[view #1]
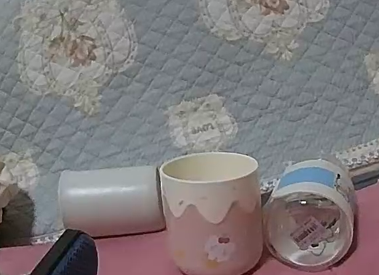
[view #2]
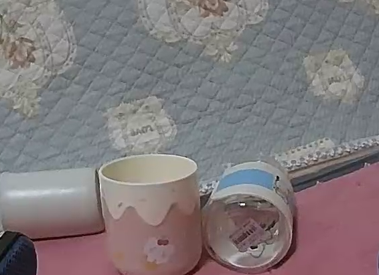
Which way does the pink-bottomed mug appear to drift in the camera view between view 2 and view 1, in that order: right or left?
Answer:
right
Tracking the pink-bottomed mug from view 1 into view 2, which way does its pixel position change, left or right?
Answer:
left
